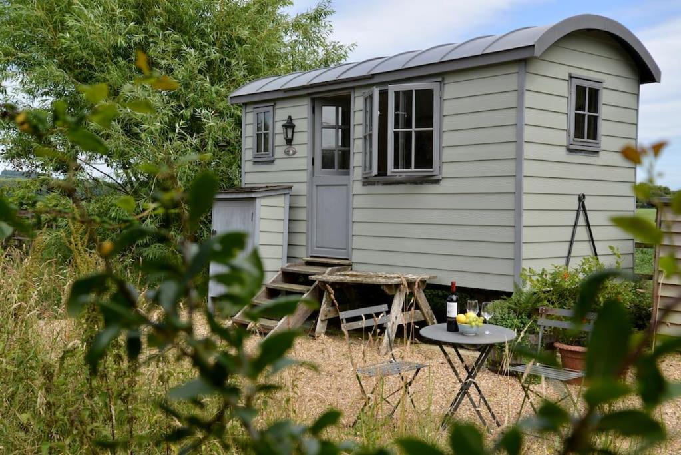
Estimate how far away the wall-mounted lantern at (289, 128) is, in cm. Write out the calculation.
Edge pixels: (287, 117), (291, 145)
Physical size ≈ 36.6 cm
Size in the image = sqrt((291 - 287)^2 + (145 - 117)^2) = 28 px
Focal length ≈ 680 px
Distance = focal length * physical size / size in the image = 680 * 36.6 / 28 = 888.9 cm
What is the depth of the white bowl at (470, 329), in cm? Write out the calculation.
Edge pixels: (458, 327), (480, 329)
Physical size ≈ 15.2 cm
Size in the image = sqrt((480 - 458)^2 + (329 - 327)^2) = 22 px
Distance = focal length * physical size / size in the image = 680 * 15.2 / 22 = 469.8 cm
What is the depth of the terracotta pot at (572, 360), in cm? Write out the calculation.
Edge pixels: (570, 345), (570, 384)
Physical size ≈ 33.2 cm
Size in the image = 384 - 345 = 39 px
Distance = focal length * physical size / size in the image = 680 * 33.2 / 39 = 578.9 cm
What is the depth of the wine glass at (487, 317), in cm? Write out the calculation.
Edge pixels: (487, 301), (487, 334)
Physical size ≈ 23.7 cm
Size in the image = 334 - 301 = 33 px
Distance = focal length * physical size / size in the image = 680 * 23.7 / 33 = 488.4 cm
